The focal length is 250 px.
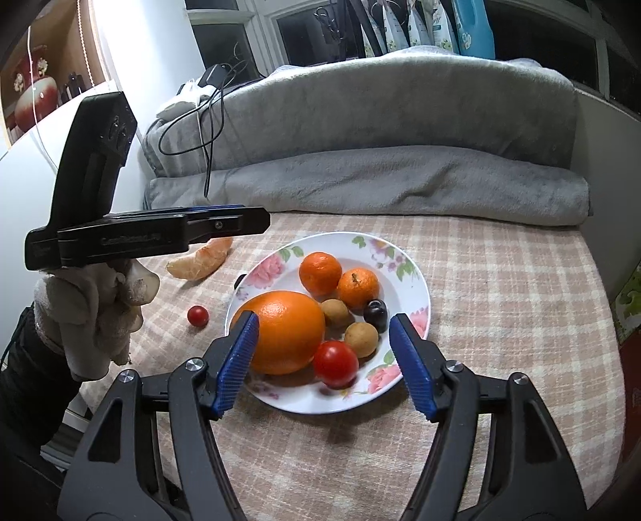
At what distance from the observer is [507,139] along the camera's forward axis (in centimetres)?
22.6

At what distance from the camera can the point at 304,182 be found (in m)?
0.34

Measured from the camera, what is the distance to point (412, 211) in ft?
0.98

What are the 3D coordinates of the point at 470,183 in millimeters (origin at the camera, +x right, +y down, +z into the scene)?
(180, -84, 251)

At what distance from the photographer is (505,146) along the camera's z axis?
0.23m

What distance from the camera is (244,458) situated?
0.451ft

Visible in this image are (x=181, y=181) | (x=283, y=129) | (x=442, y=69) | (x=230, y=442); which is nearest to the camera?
(x=230, y=442)

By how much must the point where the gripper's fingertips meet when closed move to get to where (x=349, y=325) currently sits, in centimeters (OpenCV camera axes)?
(2.1, 2.0, 5.8)

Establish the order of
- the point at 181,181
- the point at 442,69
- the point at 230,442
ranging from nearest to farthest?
the point at 230,442, the point at 442,69, the point at 181,181

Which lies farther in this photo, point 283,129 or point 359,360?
point 283,129

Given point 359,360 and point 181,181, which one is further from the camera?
point 181,181

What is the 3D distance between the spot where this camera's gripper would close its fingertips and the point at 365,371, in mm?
67

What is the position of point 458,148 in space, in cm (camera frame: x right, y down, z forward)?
(17.3, -13.3, 25.9)

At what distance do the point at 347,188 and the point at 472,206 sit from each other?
16.6 centimetres

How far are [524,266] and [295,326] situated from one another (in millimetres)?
244

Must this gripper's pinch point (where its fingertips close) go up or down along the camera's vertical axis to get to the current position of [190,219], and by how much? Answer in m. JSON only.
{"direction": "up", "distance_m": 0.056}

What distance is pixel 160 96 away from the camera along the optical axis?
0.44 metres

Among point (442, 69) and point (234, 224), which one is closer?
point (234, 224)

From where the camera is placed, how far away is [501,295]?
190 mm

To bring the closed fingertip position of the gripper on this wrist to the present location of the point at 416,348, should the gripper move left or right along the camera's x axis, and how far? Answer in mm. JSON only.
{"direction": "right", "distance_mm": 37}

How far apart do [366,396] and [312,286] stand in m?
0.12

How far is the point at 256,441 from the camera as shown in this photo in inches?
5.87

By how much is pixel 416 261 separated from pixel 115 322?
0.28m

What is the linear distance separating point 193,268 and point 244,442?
22.5 cm

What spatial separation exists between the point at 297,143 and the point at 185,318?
0.29 metres

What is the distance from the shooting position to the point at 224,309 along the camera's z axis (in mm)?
264

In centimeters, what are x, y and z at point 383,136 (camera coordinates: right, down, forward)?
(8.2, -15.6, 29.7)
